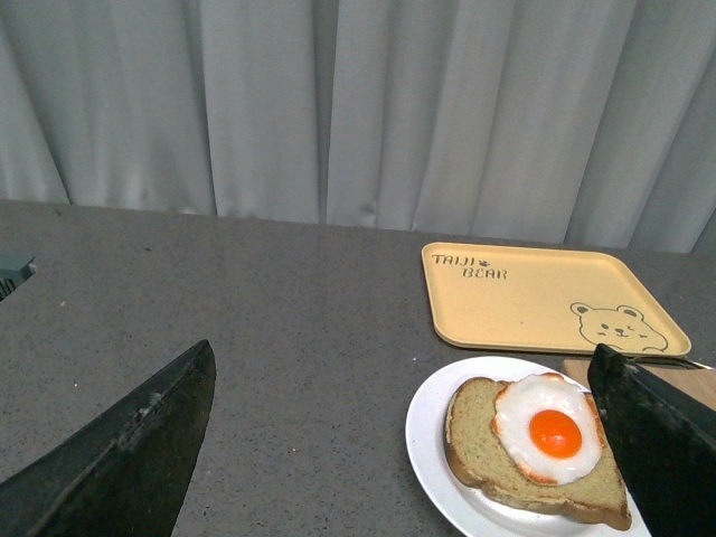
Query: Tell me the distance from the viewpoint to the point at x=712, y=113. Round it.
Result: Roughly 64 centimetres from the viewpoint.
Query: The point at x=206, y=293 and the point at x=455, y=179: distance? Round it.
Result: That's roughly 40 centimetres.
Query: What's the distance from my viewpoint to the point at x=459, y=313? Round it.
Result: The point at x=459, y=313 sits about 57 centimetres away.
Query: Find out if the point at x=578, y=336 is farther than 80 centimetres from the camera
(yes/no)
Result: no
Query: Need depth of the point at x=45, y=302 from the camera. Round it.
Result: 55 centimetres or so.
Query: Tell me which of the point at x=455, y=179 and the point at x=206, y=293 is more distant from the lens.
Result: The point at x=455, y=179 is further.
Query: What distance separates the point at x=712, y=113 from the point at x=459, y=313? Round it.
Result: It comes to 48 centimetres.
